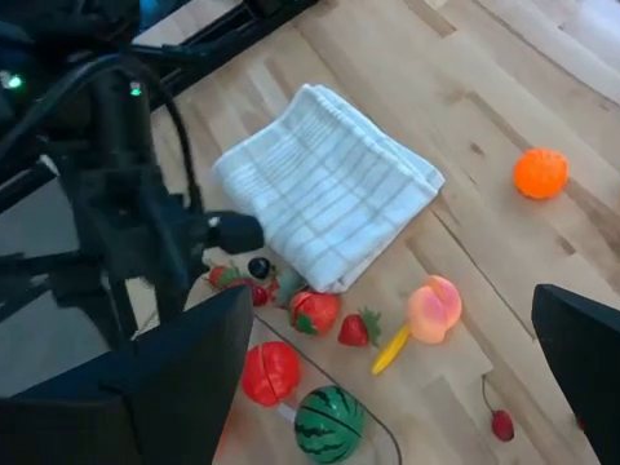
(1) Say which is more distant from the camera: the cloth or the red cherry at (x=503, y=421).
Solution: the cloth
(2) Edge to edge, how wide is the pink peach?
Solution: around 4.6 centimeters
